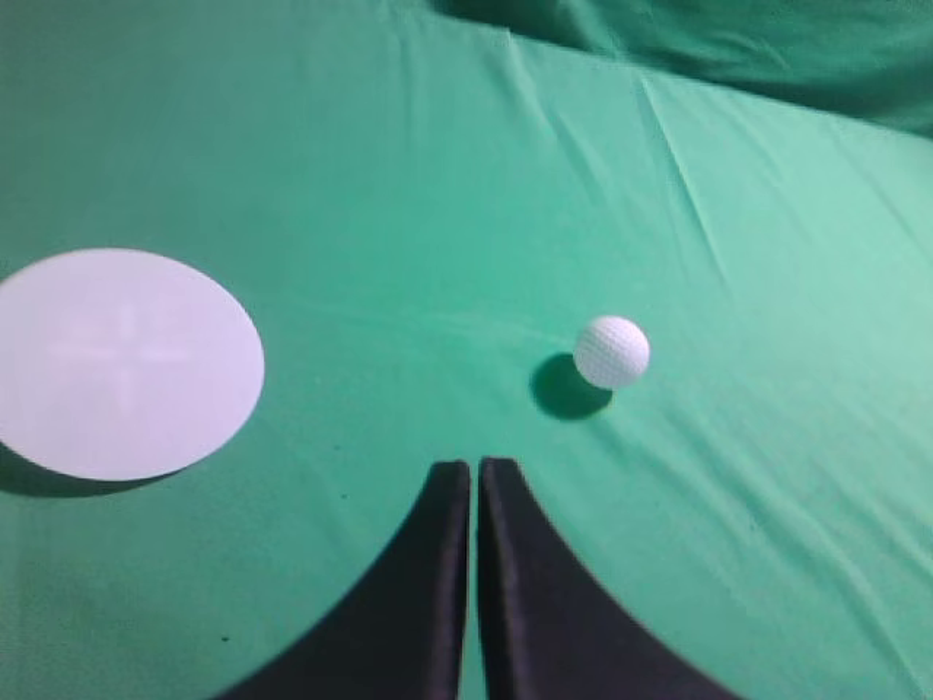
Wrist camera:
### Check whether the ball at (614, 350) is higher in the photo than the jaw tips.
yes

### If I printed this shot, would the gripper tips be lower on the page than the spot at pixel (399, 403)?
yes

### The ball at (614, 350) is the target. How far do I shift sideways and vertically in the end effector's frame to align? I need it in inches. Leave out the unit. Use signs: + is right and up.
(2.9, -2.9)

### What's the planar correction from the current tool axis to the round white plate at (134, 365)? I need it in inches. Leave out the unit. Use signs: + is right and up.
(-5.9, -2.3)

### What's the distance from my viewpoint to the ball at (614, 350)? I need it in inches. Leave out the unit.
14.8

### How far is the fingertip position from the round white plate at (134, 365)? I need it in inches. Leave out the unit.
9.8

